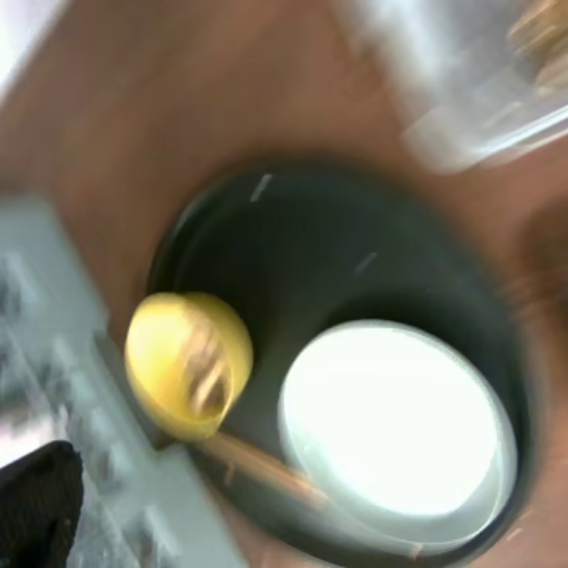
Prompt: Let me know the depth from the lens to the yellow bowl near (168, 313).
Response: 46.1 cm

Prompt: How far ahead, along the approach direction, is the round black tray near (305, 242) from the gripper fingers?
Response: 30.7 cm

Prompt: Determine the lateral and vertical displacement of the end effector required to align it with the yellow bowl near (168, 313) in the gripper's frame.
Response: left: 14.3 cm / down: 14.6 cm

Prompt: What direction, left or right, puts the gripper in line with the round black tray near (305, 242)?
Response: left

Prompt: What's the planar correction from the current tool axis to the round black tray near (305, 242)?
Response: left: 1.7 cm / down: 6.7 cm

